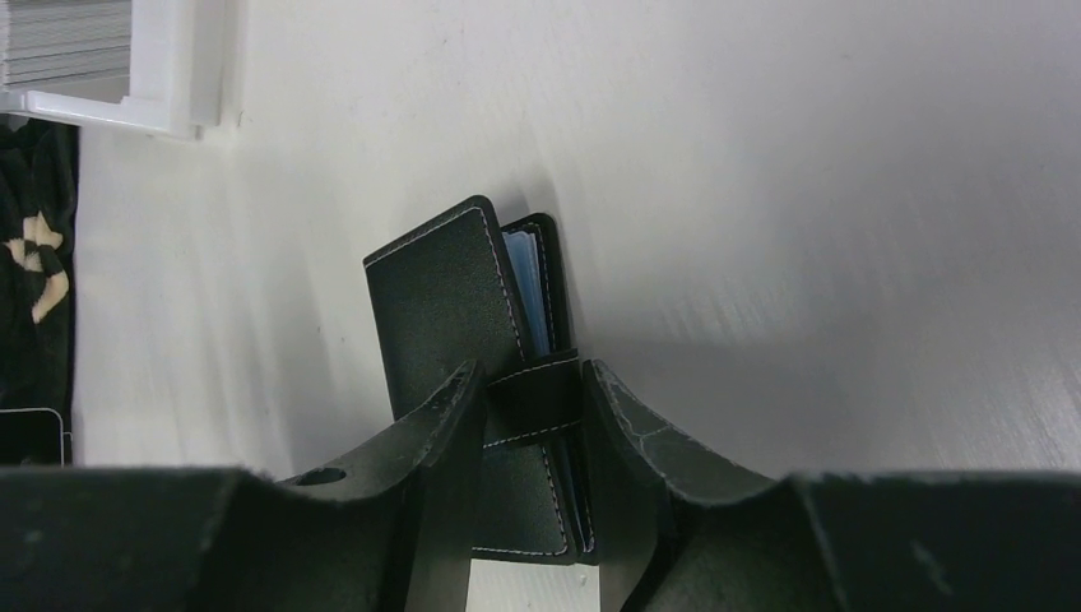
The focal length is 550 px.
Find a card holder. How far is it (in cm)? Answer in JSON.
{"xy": [448, 309], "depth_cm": 16.7}
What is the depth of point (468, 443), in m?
0.112
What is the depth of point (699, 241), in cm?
13.6
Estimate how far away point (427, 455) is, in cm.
8.3
